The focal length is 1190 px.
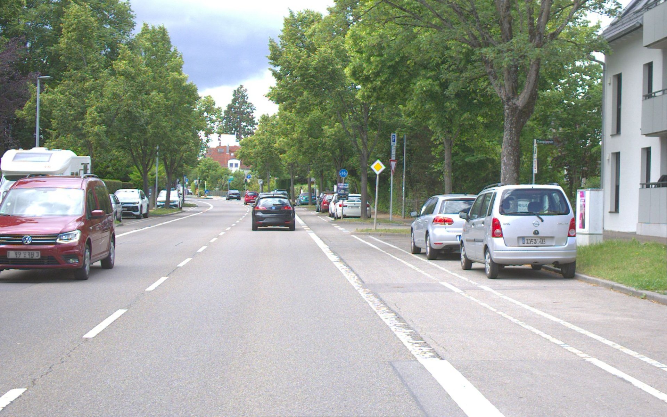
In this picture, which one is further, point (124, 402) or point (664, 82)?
point (664, 82)

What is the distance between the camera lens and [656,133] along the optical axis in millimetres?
37867

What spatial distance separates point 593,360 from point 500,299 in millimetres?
6411

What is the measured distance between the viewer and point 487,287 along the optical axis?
19.5 meters

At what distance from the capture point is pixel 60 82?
58665 millimetres

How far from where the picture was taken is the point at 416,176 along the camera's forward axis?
6854 centimetres

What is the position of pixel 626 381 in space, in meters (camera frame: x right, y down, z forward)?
(2.43, 1.45, 9.78)

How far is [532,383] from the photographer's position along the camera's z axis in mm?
9567

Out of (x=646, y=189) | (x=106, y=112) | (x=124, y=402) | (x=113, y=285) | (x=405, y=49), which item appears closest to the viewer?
(x=124, y=402)

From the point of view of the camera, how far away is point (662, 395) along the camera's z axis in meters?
9.12

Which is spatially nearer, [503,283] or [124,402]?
[124,402]

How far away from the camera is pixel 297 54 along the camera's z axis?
57620 millimetres

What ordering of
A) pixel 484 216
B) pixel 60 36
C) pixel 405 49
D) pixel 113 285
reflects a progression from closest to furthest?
pixel 113 285, pixel 484 216, pixel 405 49, pixel 60 36

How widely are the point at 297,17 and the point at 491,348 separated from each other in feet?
157

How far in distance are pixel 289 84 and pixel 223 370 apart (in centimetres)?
4841

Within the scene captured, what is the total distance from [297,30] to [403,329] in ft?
151

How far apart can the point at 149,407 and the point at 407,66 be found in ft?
113

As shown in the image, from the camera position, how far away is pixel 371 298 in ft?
56.6

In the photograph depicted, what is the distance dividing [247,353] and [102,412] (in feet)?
10.2

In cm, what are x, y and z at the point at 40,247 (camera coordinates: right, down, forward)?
(-488, 73, 1995)

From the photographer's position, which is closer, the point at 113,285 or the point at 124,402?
the point at 124,402

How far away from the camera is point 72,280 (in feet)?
65.5

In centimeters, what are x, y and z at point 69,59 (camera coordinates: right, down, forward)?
(-1308, -718, 5950)
